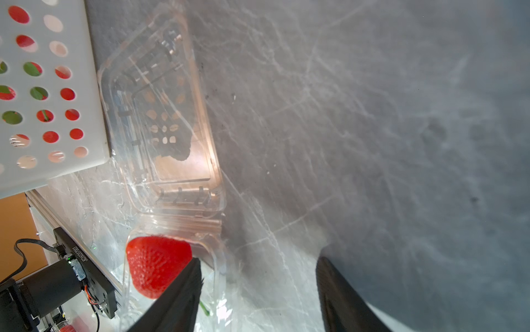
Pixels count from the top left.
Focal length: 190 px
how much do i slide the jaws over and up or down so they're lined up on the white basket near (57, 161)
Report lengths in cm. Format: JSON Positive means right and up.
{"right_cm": -16.2, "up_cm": 2.2}

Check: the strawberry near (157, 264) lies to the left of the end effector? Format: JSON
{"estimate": true}

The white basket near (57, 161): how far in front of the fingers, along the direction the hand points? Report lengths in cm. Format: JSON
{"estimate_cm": 6.8}

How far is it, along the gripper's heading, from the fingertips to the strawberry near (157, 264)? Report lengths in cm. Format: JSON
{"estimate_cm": 1.8}

